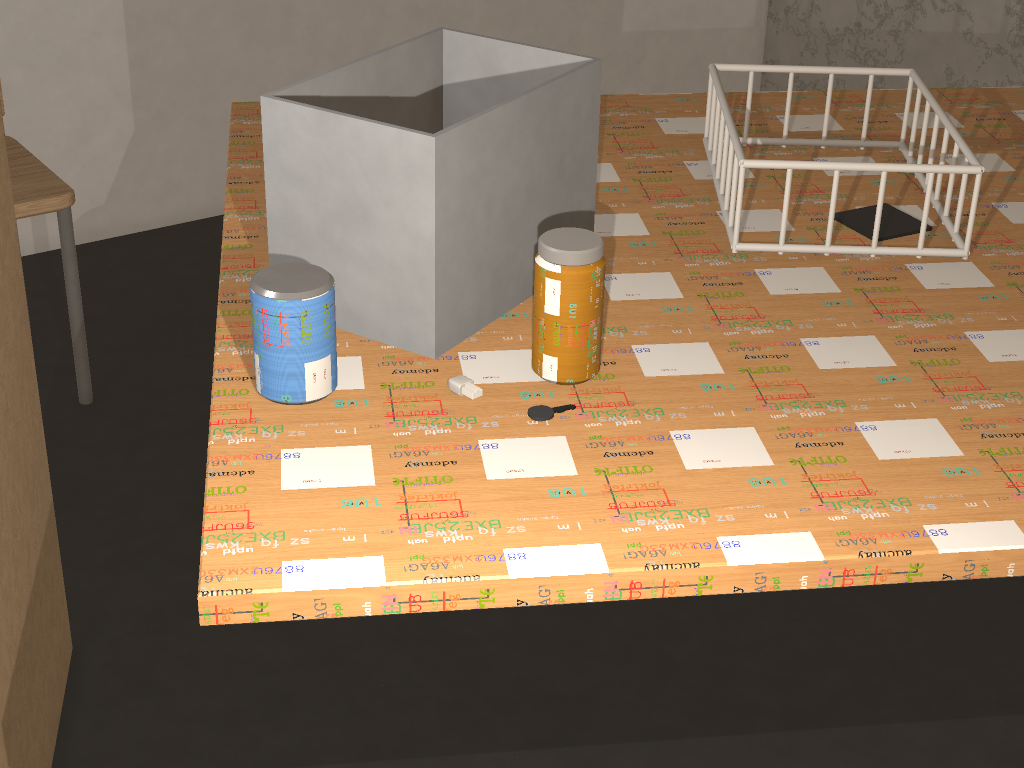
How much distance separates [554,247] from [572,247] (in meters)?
0.016

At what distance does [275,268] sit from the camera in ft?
4.650

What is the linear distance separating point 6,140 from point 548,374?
2236mm

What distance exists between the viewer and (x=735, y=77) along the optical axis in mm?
5071

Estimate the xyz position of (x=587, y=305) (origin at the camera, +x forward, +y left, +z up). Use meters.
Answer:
(1.429, -0.068, 0.070)

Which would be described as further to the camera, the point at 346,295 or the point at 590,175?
the point at 590,175

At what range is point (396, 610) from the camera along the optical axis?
1197 mm

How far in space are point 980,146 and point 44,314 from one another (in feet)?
7.603

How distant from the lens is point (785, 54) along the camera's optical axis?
5016 mm

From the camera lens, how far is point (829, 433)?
1400 millimetres

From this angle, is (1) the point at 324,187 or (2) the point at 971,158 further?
(2) the point at 971,158

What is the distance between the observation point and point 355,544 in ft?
4.032

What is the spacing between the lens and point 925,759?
238.3 cm

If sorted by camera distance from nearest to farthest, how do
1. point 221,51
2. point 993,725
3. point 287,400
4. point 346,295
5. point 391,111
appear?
point 287,400, point 346,295, point 391,111, point 993,725, point 221,51

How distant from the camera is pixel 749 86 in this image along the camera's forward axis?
6.650 feet

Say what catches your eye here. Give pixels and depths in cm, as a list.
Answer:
- can (294,333): 138.6 cm
- key (547,411): 141.6 cm

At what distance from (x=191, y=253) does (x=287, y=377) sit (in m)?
2.676

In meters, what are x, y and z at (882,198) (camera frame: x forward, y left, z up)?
(1.719, -0.400, 0.200)
